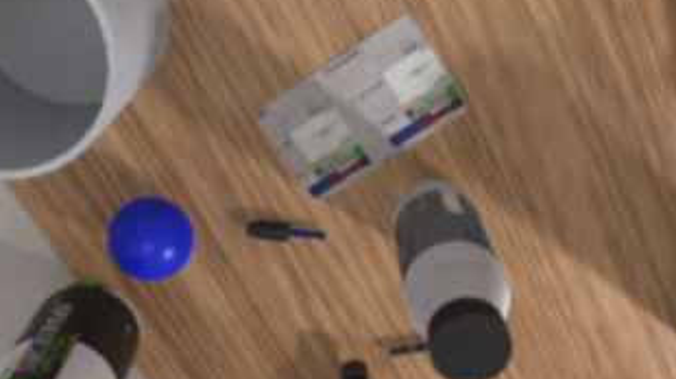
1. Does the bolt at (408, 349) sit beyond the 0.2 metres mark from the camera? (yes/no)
yes
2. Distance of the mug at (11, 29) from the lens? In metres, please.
approximately 0.376 metres
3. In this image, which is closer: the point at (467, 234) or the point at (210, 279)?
the point at (467, 234)
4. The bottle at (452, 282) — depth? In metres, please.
approximately 0.313 metres
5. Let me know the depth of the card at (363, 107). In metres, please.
approximately 0.391 metres
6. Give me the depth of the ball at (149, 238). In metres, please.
approximately 0.374 metres
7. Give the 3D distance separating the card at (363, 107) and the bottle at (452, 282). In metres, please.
approximately 0.111 metres
